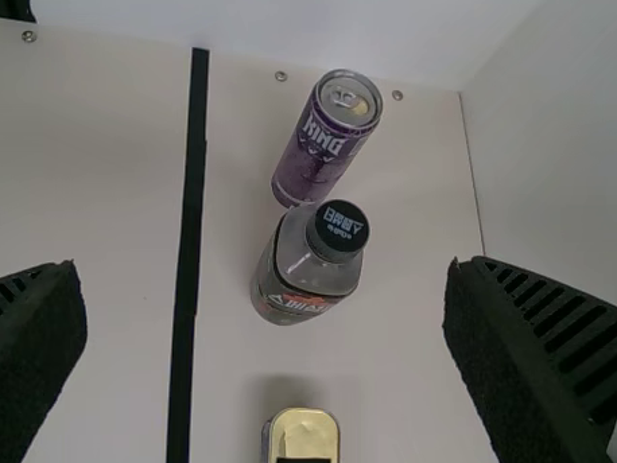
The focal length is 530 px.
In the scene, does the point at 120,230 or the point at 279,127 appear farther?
the point at 279,127

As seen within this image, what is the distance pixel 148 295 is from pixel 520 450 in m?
0.420

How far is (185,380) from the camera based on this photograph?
440 mm

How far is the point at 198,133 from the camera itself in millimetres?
533

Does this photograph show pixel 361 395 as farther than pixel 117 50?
No

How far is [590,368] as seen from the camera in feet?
0.237

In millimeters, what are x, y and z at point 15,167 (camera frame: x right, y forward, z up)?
(-262, 468, 57)

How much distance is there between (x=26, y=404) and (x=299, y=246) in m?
0.282

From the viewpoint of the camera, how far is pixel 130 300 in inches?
17.79

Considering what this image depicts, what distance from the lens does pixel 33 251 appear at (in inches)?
17.53

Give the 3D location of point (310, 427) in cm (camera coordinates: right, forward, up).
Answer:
(0.1, 40.8, -15.2)

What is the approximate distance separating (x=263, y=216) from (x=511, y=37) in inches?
12.91

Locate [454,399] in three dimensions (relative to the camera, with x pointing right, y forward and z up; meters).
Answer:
(0.139, 0.501, -0.160)

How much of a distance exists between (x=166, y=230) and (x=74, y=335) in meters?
0.387

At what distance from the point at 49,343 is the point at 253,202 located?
42.8cm

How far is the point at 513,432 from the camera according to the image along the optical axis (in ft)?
0.252

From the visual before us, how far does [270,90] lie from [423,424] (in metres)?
0.374

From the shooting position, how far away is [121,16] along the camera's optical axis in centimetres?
52.8

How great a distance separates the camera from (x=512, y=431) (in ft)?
0.253

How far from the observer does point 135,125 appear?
20.32 inches
